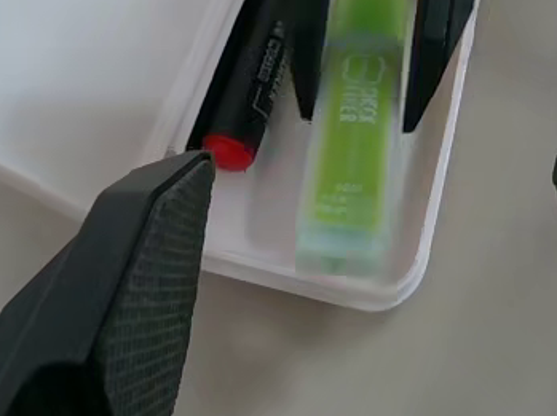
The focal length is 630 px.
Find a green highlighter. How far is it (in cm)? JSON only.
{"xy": [351, 190], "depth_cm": 17.6}
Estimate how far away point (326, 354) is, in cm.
18.7
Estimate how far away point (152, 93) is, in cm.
21.1
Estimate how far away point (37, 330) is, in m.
0.060
